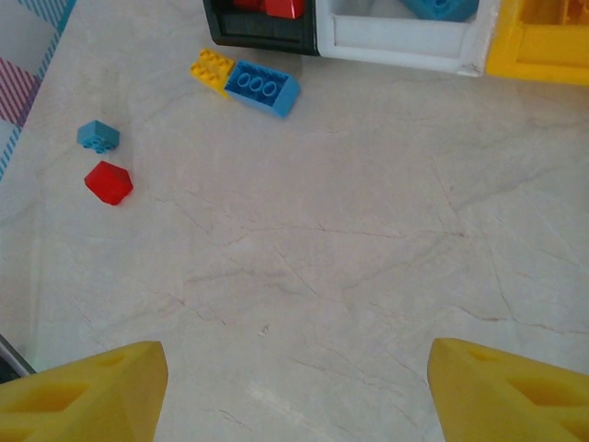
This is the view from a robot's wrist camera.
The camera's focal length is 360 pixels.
(1) In terms of distance to the camera, which is greater: the point at (508, 52) or the point at (125, 123)?
Solution: The point at (125, 123)
(2) Say the depth of the point at (383, 343).
Solution: Approx. 23.9 cm
(3) For this image, determine the depth of the point at (459, 181).
Solution: Approx. 23.9 cm
(4) distance the point at (459, 181) and the point at (28, 397)
Solution: Approx. 24.3 cm
(5) Along the viewing direction, how far away is the point at (28, 397)?
Solution: Approx. 6.6 cm
(6) If you stretched a string from the point at (508, 52) straight to the point at (383, 343), how long would it be?
Solution: Approx. 19.1 cm
(7) How far off is the point at (569, 29) from the point at (125, 123)?
Solution: Approx. 41.6 cm
(8) How far back from the lens is the point at (569, 29)?
Solution: Approx. 18.8 cm
